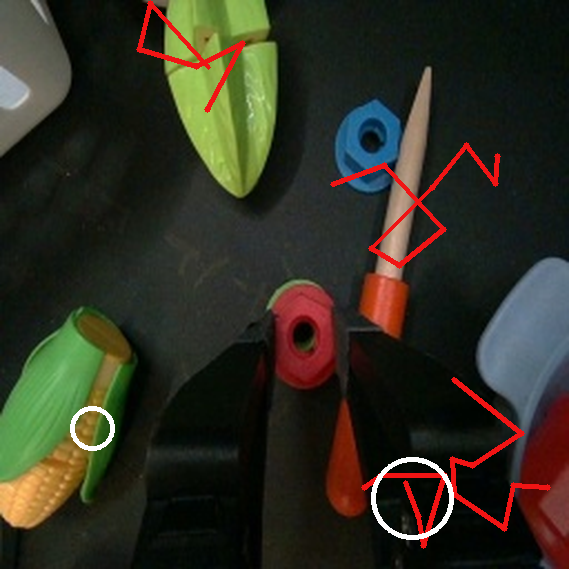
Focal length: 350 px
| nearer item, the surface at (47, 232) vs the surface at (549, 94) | the surface at (549, 94) |
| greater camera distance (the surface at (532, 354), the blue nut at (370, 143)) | the blue nut at (370, 143) |
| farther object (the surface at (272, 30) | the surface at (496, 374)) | the surface at (272, 30) |
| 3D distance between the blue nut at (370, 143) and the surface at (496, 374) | 3.8 inches |
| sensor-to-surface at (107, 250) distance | 7.3 inches |
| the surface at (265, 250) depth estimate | 6.8 inches |
